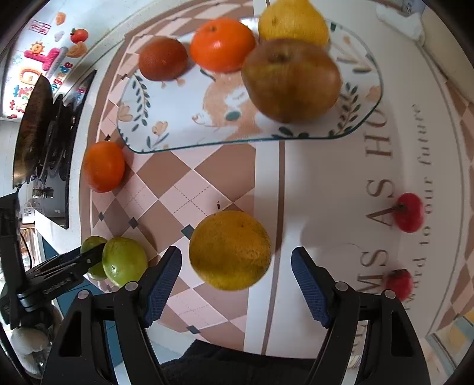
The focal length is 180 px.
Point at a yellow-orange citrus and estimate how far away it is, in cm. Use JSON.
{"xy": [229, 248], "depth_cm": 10.0}
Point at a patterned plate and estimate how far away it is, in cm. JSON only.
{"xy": [184, 118], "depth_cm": 16.2}
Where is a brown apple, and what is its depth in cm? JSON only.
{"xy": [290, 79], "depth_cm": 8.0}
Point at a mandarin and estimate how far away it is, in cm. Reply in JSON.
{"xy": [222, 44], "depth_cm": 10.8}
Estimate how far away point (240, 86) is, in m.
0.145
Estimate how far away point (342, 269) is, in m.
0.125
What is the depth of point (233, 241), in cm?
10.2
